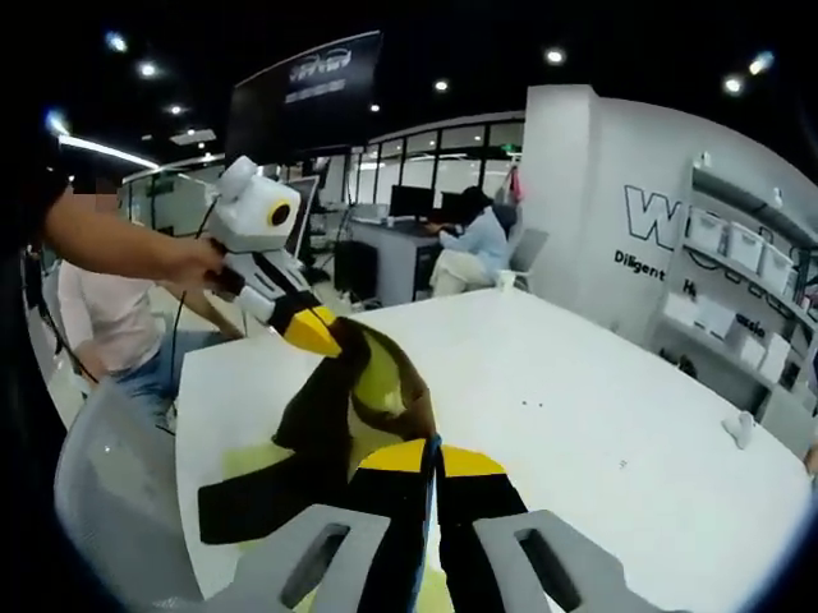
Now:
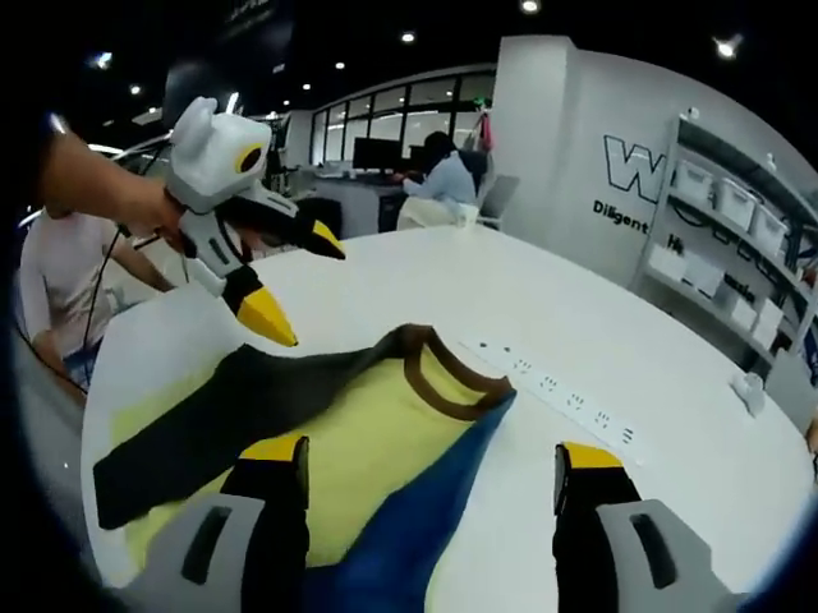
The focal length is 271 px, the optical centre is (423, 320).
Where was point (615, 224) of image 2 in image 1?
[635, 272]
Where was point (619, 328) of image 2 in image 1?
[626, 385]
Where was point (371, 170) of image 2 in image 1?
[407, 217]
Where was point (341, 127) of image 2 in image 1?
[374, 166]
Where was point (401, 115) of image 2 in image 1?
[433, 159]
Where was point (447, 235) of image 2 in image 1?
[489, 301]
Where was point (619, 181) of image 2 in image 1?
[638, 231]
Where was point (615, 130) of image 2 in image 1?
[635, 179]
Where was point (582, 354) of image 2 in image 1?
[593, 408]
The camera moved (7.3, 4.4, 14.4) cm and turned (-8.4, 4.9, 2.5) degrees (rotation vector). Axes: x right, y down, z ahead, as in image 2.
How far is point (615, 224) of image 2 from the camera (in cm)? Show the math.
Same point in image 1: (635, 272)
Lens distortion: too large to triangulate
Depth ~ 176.8 cm
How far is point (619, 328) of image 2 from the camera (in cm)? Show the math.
Same point in image 1: (626, 385)
Lens distortion: too large to triangulate
Depth ~ 44.0 cm
